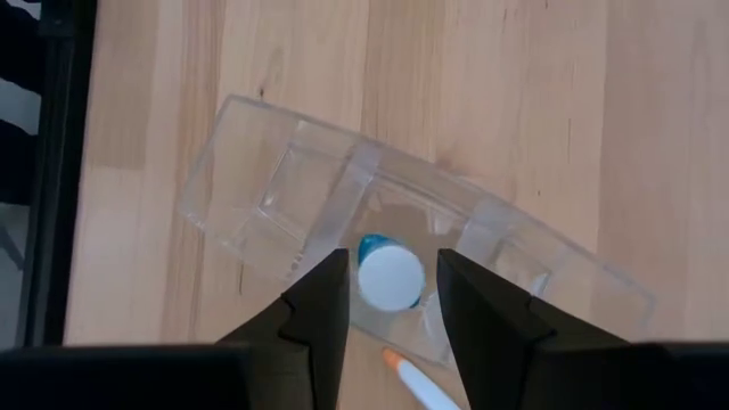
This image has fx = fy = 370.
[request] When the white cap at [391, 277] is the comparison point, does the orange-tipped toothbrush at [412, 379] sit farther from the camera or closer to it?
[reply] farther
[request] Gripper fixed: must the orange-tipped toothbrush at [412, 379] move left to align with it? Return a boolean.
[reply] true
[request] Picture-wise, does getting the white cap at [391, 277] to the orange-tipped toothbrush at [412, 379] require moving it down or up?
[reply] down
